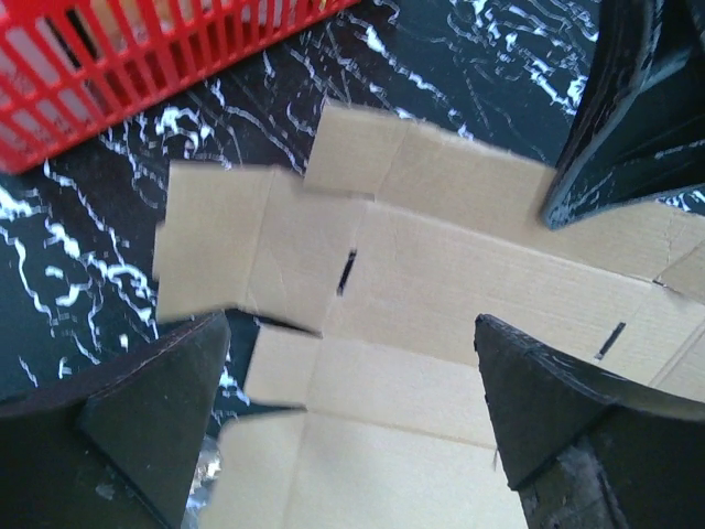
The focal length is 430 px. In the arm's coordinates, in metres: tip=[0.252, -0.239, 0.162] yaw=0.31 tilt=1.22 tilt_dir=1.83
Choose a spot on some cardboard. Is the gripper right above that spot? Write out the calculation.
Cardboard: pixel (434, 208)
Going straight down, the gripper lands at: (318, 371)
Offset right in the picture: about 0.049 m
Offset up in the picture: about 0.070 m
Picture right, in the arm's axes = (cos(yaw), sin(yaw)) = (cos(0.31), sin(0.31)) = (0.952, 0.305)
Picture up, in the arm's axes = (-sin(yaw), cos(yaw)) = (-0.305, 0.952)
Move = offset right * picture right + offset up * picture up = 0.049 * (0.952, 0.305) + 0.070 * (-0.305, 0.952) = (0.025, 0.082) m
Goal = tip + move = (0.252, -0.239) + (0.025, 0.082) = (0.277, -0.157) m
Distance to move = sqrt(0.025^2 + 0.082^2) = 0.086 m
Lined up (within 0.02 m)? 0.086 >= 0.02, so no
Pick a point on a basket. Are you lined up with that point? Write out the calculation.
Basket: pixel (86, 63)
Going straight down, the gripper lands at: (318, 371)
Offset right in the picture: about -0.150 m
Offset up in the picture: about 0.167 m
Picture right, in the arm's axes = (cos(yaw), sin(yaw)) = (cos(0.31), sin(0.31)) = (0.952, 0.305)
Picture up, in the arm's axes = (-sin(yaw), cos(yaw)) = (-0.305, 0.952)
Move = offset right * picture right + offset up * picture up = -0.150 * (0.952, 0.305) + 0.167 * (-0.305, 0.952) = (-0.194, 0.113) m
Goal = tip + move = (0.252, -0.239) + (-0.194, 0.113) = (0.058, -0.126) m
Distance to move = sqrt((-0.194)^2 + 0.113^2) = 0.225 m
Lined up (within 0.02 m)? 0.225 >= 0.02, so no
